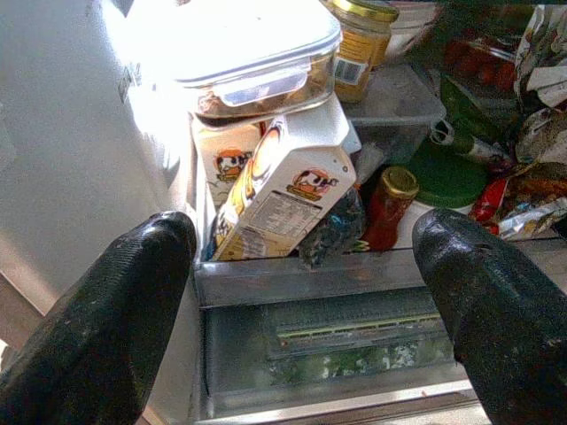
How much further away from here is the spot at (491,91) than the spot at (505,272)?
A: 71.6 cm
B: 34.1 cm
-> B
I'm checking: the spot at (305,66) further than 60 cm from the camera?
A: No
B: Yes
-> A
Camera distance of the spot at (265,311)?
A: 46.1 cm
B: 21.3 cm
-> A
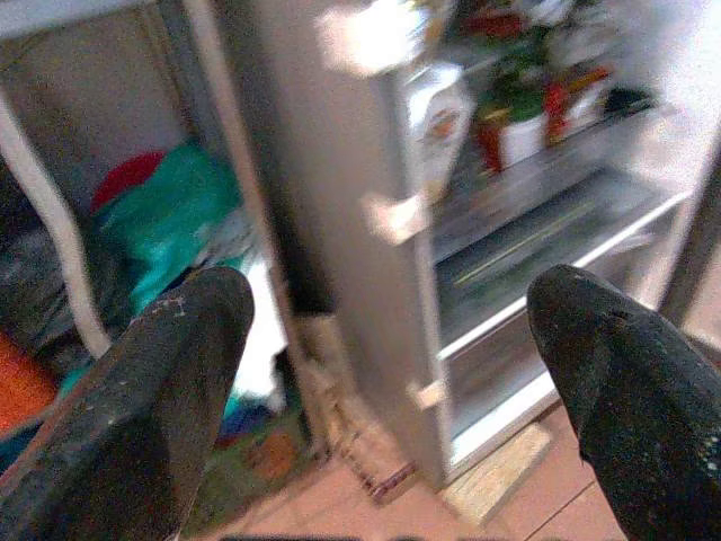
How much further away from here is the spot at (134,227) than the spot at (416,159)?
A: 5.1 cm
B: 20.8 cm
C: 2.5 cm
D: 10.3 cm
-> B
I'm checking: the spot at (610,355) further than 20 cm from the camera?
A: Yes
B: No
-> B
Camera distance of the spot at (407,503)?
A: 80.6 cm
B: 126.8 cm
-> A
